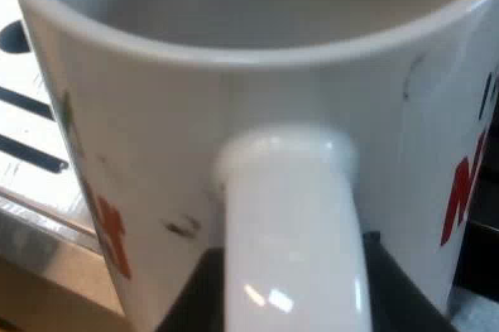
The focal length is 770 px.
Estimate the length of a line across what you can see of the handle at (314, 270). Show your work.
Actual span ≈ 1.6 cm
Endpoints: (225, 275), (364, 268)
Apparent span = √((364 - 225)² + (275 - 268)²) = 139 px
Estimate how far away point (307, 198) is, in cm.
9.4
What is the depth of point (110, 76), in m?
0.101
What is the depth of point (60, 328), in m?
0.216
